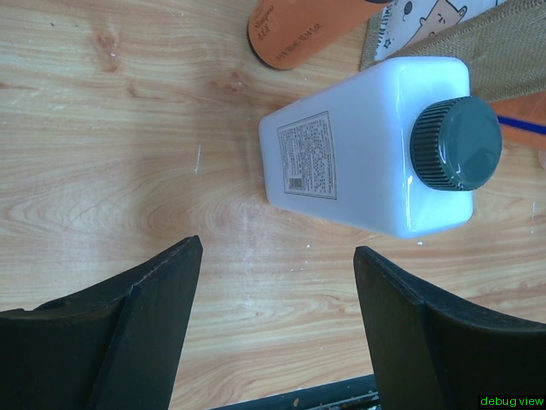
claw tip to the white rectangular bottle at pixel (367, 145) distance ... 61 millimetres.
